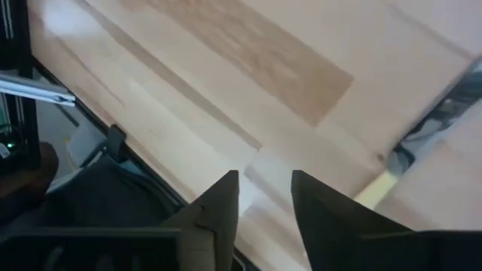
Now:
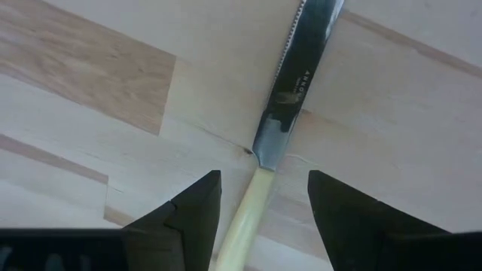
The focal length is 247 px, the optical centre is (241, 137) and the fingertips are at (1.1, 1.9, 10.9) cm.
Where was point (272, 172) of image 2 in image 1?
[395, 178]
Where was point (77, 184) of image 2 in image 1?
[237, 145]
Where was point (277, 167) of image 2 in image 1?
[401, 176]
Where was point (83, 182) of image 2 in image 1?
[242, 144]
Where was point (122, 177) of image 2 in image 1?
[272, 149]
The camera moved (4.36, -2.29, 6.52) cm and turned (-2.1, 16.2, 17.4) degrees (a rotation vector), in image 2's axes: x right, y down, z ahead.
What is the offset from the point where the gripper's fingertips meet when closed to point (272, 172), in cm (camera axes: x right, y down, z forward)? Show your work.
Match in image 1: (395, 178)
Lens distortion: too large to triangulate
Estimated depth ≈ 13.2 cm
Right of the camera = (x - centre x) · depth / focal length = (272 - 241) · 13.2 / 247 = 1.7 cm
Down from the camera = (y - centre y) · depth / focal length = (172 - 137) · 13.2 / 247 = 1.9 cm
Offset = (right, down, depth) - fingertips = (1.7, 1.9, 13.2) - (1.1, 1.9, 10.9) = (0.6, 0.0, 2.3) cm
Is that point where the fingertips would close? no
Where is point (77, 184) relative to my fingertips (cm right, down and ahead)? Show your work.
Match in image 1: (237, 145)
Lens distortion: small
Without the rotation = (237, 145) rotated by (2.1, -16.2, -17.4) degrees = (167, 148)
Parallax in x = 167 - 77 = 90 px
Pixels from centre = 167 - 241 = -74 px
Depth = (focal length · move right - pixels from centre · move ahead) / parallax = (247 · 4.36 - (-74) · 6.52) / 90 = (1076.92 - (-482.48)) / 90 = 1559.4 / 90 = 17.3 cm
Right of the camera ≈ -11.7 cm
Down from the camera ≈ 3.4 cm
Offset = (right, down, depth) - fingertips = (-11.7, 3.4, 17.3) - (1.1, 1.9, 10.9) = (-12.8, 1.5, 6.4) cm
Is that point where the fingertips would close? no
